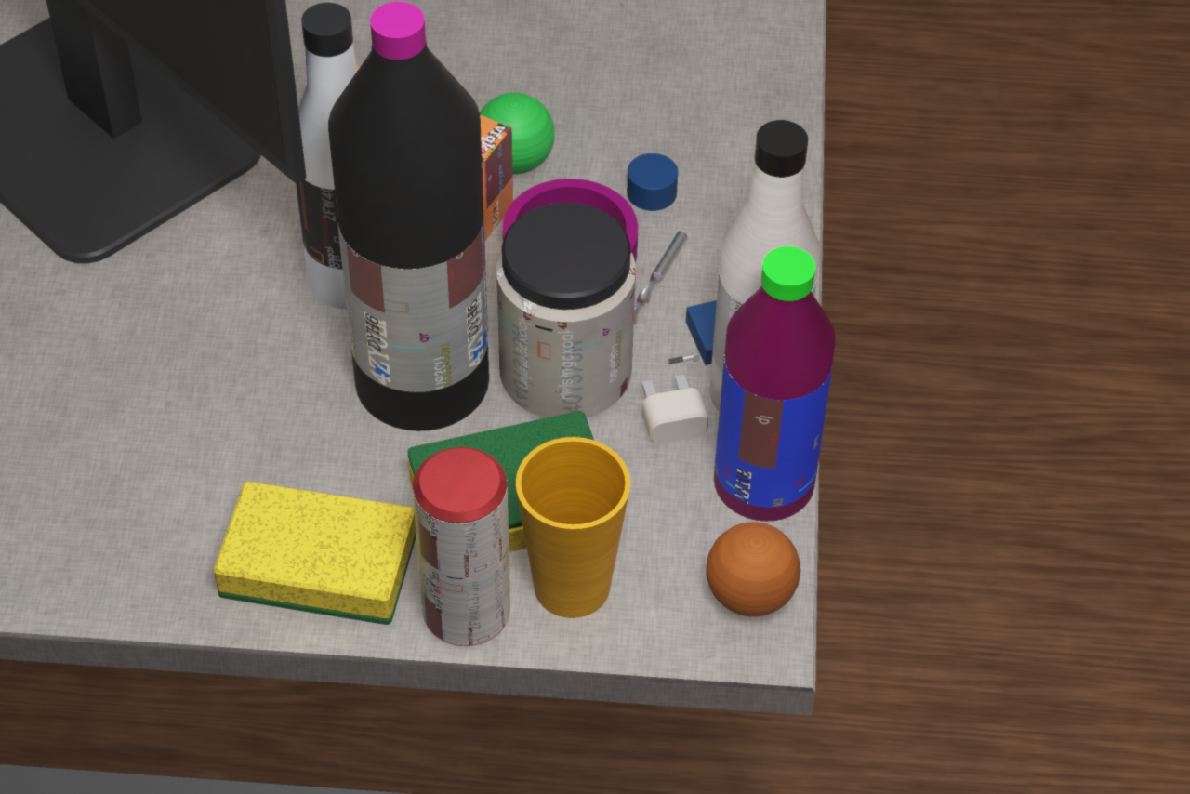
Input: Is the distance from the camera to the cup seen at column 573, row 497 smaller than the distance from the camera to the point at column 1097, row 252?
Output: Yes.
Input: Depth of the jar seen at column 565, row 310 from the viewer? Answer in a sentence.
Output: The distance from the camera to the jar seen at column 565, row 310 is 1.43 m.
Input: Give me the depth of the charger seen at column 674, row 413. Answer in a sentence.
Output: From where the picture was taken, the charger seen at column 674, row 413 is about 1.48 m away.
